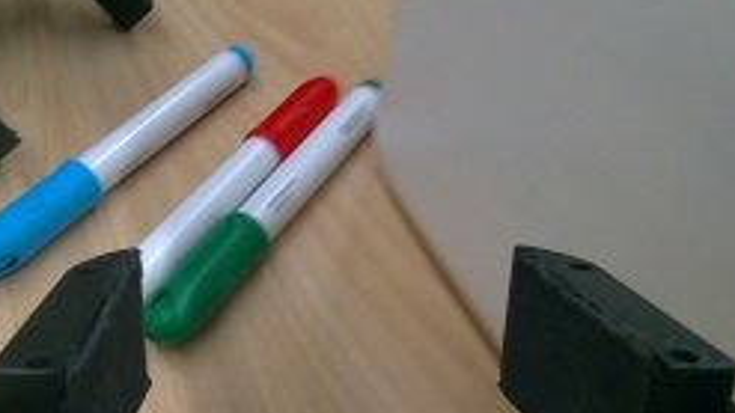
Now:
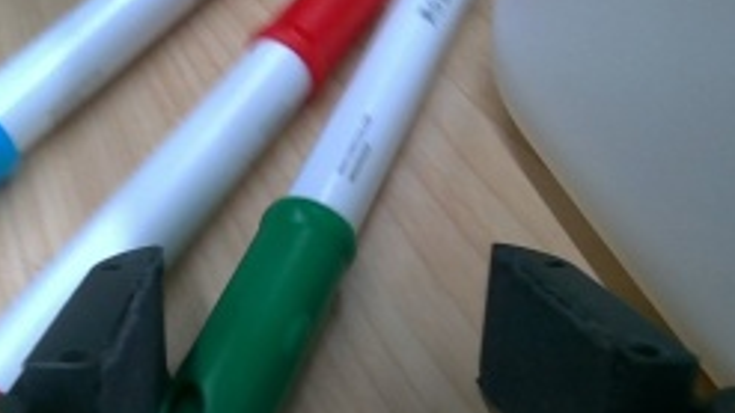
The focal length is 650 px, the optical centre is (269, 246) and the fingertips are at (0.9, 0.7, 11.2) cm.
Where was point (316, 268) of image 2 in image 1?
[242, 250]
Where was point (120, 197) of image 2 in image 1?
[163, 224]
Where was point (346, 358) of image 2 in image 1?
[265, 306]
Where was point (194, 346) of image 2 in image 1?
[173, 279]
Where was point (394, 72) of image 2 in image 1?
[313, 156]
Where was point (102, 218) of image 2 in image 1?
[152, 236]
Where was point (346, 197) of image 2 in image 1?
[269, 218]
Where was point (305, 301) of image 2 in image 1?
[232, 266]
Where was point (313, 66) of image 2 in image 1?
[279, 154]
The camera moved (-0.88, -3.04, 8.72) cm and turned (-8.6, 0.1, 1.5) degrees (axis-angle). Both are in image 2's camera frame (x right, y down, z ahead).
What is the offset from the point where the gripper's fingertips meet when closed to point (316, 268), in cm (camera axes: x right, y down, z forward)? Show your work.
Match in image 1: (242, 250)
Lens distortion: small
Corrected for the turn = (242, 250) rotated by (8.6, -0.1, -1.5) degrees = (239, 153)
Shift in y = 153 − 268 = -115 px
Pixels from centre = 153 − 246 = -93 px
Depth = (focal length × move down − pixels from centre × move ahead) ÷ shift = (650 × (-3.04) − (-93) × 8.72) ÷ (-115) = (-1976 − (-810.96)) ÷ (-115) = -1165.04 ÷ (-115) = 10.1 cm
Right of the camera = (x − centre x) × depth ÷ focal length = (316 − 269) × 10.1 ÷ 650 = 0.7 cm
Down from the camera = (y − centre y) × depth ÷ focal length = (268 − 246) × 10.1 ÷ 650 = 0.3 cm
From the fingertips = (right, down, depth) − fingertips = (0.7, 0.3, 10.1) − (0.9, 0.7, 11.2) = (-0.2, -0.4, -1.1) cm
If I closed now, would that point be between the fingertips? yes
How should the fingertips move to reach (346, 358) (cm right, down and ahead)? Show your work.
Match in image 1: (265, 306)
Lens distortion: small
Corrected for the turn = (265, 306) rotated by (8.6, -0.1, -1.5) degrees = (264, 208)
Shift in y = 208 − 358 = -150 px
Pixels from centre = 208 − 246 = -38 px
Depth = (focal length × move down − pixels from centre × move ahead) ÷ shift = (650 × (-3.04) − (-38) × 8.72) ÷ (-150) = (-1976 − (-331.36)) ÷ (-150) = -1644.64 ÷ (-150) = 11.0 cm
Right of the camera = (x − centre x) × depth ÷ focal length = (346 − 269) × 11.0 ÷ 650 = 1.3 cm
Down from the camera = (y − centre y) × depth ÷ focal length = (358 − 246) × 11.0 ÷ 650 = 1.9 cm
From the fingertips = (right, down, depth) − fingertips = (1.3, 1.9, 11.0) − (0.9, 0.7, 11.2) = (0.4, 1.2, -0.2) cm
If I closed now, would that point be between the fingertips? maybe
